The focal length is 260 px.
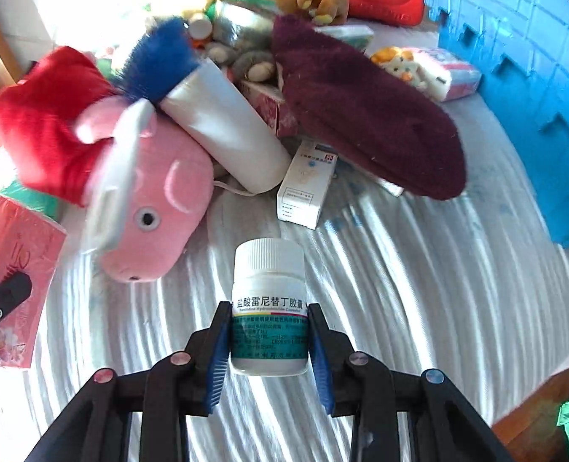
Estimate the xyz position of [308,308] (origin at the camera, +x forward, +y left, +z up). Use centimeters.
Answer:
(11.0, -1.1, -3.4)

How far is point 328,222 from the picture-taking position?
0.196m

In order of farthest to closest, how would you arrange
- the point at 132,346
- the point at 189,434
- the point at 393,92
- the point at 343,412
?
the point at 393,92 → the point at 132,346 → the point at 189,434 → the point at 343,412

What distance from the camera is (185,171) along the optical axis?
0.505 ft

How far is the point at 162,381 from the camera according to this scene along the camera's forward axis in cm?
5.8

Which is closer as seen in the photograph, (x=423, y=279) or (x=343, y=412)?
(x=343, y=412)

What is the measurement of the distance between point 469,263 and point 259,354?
18.7 cm

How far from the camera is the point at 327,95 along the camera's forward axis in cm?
15.3

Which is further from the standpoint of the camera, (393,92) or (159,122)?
(393,92)

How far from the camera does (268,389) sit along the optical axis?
0.141 meters

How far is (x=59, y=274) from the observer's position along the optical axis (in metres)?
0.179

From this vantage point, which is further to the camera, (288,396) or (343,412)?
(288,396)

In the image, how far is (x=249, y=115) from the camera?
166 millimetres

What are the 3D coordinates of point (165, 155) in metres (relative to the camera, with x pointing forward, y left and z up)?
(0.142, 0.072, 0.047)

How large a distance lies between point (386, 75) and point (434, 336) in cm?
23.1

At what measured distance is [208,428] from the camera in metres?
0.127

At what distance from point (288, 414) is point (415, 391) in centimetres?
10.5

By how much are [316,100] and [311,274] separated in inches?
4.66

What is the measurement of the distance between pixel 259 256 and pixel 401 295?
116 millimetres

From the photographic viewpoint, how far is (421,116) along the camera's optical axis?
177 mm

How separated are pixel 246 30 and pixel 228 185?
0.164 meters

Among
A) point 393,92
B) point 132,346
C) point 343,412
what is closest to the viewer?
point 343,412

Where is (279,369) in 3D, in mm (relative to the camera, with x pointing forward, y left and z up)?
(90, 1, -54)
